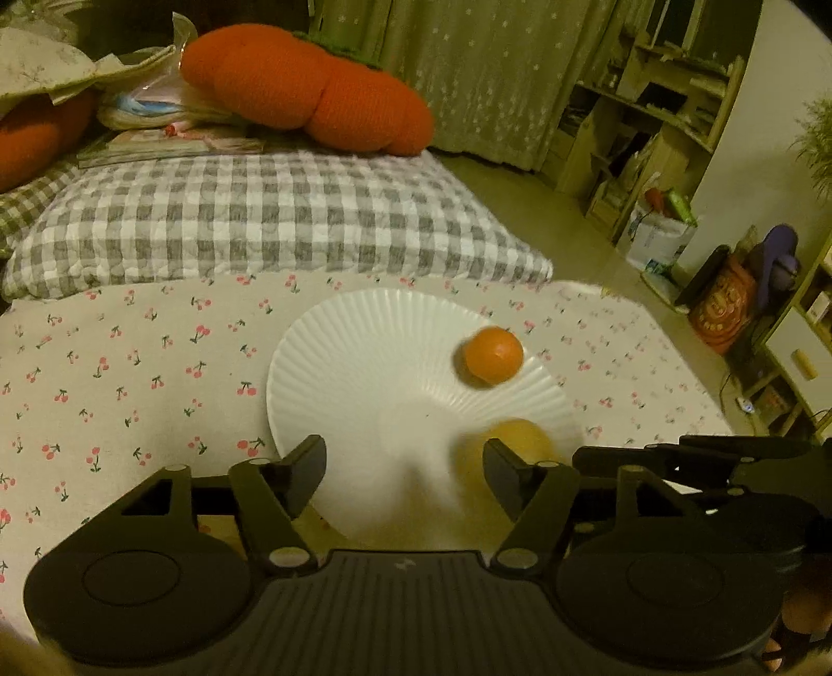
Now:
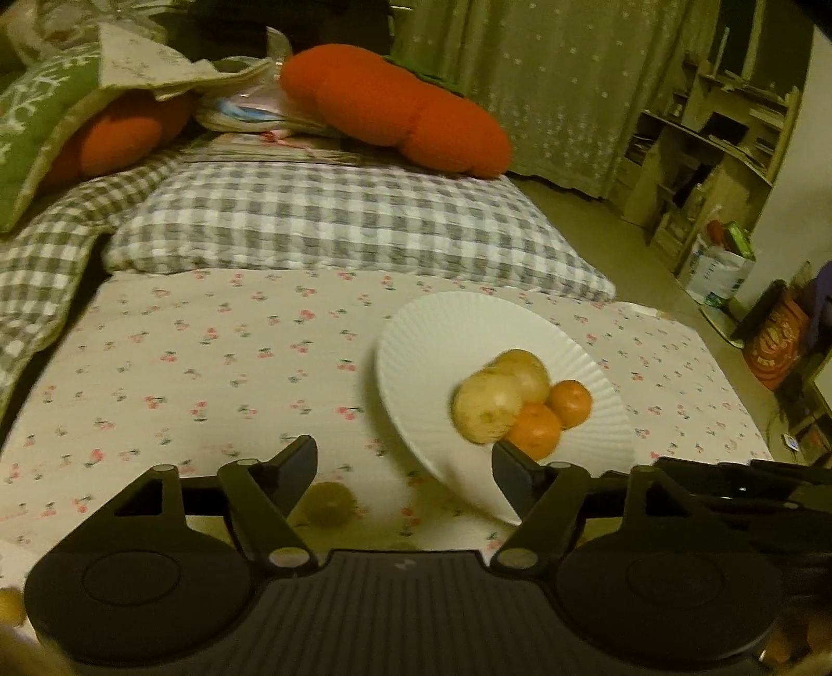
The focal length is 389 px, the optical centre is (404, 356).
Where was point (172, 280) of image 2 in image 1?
[65, 304]
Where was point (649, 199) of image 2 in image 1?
[584, 170]
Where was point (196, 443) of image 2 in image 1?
[93, 497]
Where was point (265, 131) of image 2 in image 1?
[166, 124]
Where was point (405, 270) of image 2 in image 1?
[312, 267]
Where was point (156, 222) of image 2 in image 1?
[45, 241]
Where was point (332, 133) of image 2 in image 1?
[235, 120]
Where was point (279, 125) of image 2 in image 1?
[180, 116]
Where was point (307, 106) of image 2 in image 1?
[207, 93]
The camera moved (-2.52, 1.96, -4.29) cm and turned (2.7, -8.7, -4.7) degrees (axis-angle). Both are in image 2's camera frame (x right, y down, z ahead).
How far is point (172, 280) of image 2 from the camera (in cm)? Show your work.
Same point in image 1: (65, 304)
Lens distortion: too large to triangulate
Depth by eye ≈ 33.2 cm
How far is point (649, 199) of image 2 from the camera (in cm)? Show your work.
Same point in image 1: (584, 170)
Lens distortion: too large to triangulate
Depth by eye ≈ 180.4 cm
